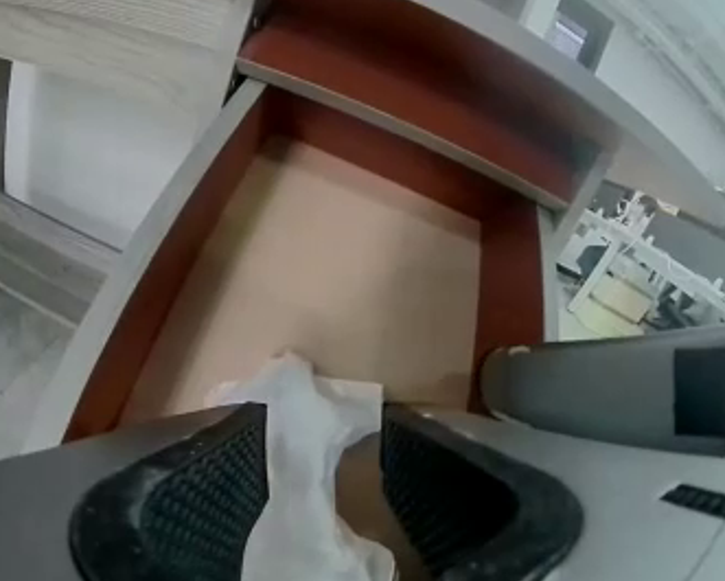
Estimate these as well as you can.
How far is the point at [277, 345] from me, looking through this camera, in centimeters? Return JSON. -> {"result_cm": 16.6}
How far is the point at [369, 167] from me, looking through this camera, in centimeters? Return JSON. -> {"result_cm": 22.3}
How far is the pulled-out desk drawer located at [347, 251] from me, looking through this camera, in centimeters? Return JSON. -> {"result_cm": 19.8}
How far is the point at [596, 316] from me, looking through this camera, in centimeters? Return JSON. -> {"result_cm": 232.2}
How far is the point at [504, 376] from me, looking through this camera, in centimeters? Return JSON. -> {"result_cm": 10.4}
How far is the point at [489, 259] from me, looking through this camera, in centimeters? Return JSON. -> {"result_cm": 22.3}
